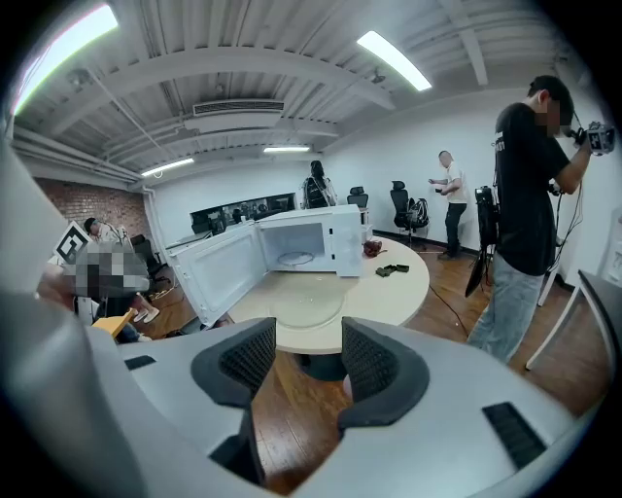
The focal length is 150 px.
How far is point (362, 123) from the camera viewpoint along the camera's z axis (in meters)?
2.66

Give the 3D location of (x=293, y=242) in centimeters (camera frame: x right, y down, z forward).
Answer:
(-8.5, -2.2, 86.2)

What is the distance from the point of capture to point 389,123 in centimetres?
220.1

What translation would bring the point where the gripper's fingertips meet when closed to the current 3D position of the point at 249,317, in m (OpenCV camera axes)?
(-0.184, 0.177, 0.322)

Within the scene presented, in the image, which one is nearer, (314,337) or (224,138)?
(314,337)

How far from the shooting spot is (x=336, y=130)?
10.788 feet

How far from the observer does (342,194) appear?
4.09m

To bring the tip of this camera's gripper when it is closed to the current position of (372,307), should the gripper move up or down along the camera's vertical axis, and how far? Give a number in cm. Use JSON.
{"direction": "down", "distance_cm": 13.0}

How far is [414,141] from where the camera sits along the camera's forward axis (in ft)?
6.50

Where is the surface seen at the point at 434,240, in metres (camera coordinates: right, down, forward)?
(2.409, -0.108, 2.283)

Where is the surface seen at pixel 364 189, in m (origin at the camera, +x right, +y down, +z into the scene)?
(1.404, -1.422, 3.372)

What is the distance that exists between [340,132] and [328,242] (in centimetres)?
412.3

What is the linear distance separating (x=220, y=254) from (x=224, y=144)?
4334 millimetres

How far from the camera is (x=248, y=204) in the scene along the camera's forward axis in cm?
431.9

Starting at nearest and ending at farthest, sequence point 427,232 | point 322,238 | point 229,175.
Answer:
point 322,238
point 427,232
point 229,175

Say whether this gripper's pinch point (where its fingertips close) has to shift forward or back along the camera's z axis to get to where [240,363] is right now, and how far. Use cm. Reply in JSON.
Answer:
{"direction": "back", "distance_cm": 4.7}

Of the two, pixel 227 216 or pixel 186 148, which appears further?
pixel 227 216

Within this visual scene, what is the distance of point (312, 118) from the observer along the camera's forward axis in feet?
9.29

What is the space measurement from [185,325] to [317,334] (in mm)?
1865

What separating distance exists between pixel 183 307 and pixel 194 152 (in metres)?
3.93

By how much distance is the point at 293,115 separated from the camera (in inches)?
103.09

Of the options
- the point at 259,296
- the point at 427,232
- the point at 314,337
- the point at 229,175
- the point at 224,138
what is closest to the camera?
the point at 314,337

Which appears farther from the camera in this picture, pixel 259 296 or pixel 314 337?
pixel 259 296

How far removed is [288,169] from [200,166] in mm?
2665

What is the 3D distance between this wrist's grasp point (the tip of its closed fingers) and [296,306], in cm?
37.8

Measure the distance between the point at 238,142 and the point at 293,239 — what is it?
409.4 cm

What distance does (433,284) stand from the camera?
140.5cm
